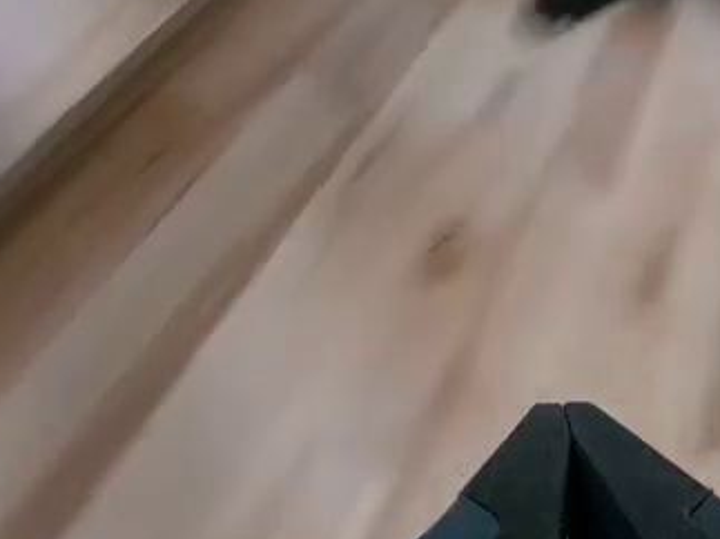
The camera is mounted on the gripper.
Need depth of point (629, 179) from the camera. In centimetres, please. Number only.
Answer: 40.5
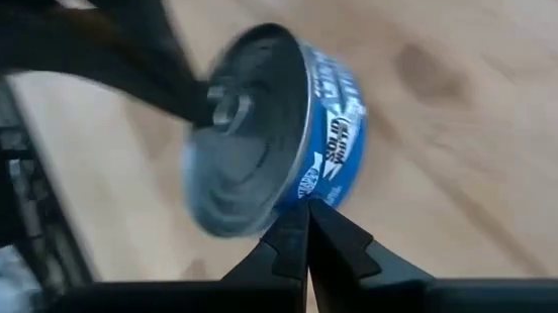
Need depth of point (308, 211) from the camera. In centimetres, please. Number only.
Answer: 9.3
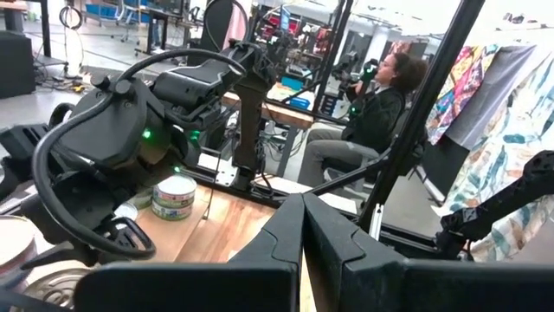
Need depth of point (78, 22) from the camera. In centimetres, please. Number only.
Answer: 458.4
